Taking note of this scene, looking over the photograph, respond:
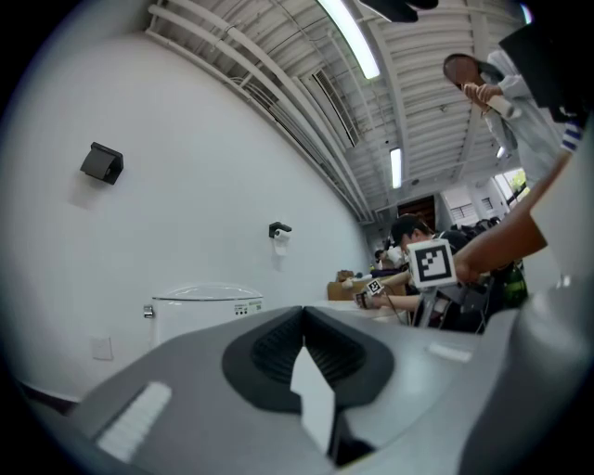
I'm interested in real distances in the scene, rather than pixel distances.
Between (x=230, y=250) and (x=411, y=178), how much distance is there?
422.7 centimetres

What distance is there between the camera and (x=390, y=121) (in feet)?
5.693

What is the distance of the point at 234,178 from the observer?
0.913 m

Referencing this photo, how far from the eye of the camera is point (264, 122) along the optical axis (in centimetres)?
140.3

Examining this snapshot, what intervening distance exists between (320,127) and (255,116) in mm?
881

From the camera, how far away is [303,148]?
1.891 metres

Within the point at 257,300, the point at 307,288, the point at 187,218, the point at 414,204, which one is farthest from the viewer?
the point at 414,204

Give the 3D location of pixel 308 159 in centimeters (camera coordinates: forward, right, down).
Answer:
(210.8, 14.7, -126.9)

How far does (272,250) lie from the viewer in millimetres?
1073

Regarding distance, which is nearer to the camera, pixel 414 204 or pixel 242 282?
pixel 242 282

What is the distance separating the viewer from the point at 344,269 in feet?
7.759

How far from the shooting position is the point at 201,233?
659 millimetres

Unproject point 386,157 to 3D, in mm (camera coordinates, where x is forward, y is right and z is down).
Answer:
(2461, 1845, -1692)

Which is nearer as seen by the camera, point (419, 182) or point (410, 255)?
point (410, 255)

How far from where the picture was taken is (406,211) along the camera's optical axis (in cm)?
381.8

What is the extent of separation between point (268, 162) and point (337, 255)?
1.674m

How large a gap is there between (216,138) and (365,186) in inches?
139.27

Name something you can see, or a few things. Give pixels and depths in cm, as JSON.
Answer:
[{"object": "tank", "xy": [206, 312], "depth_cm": 32.9}]
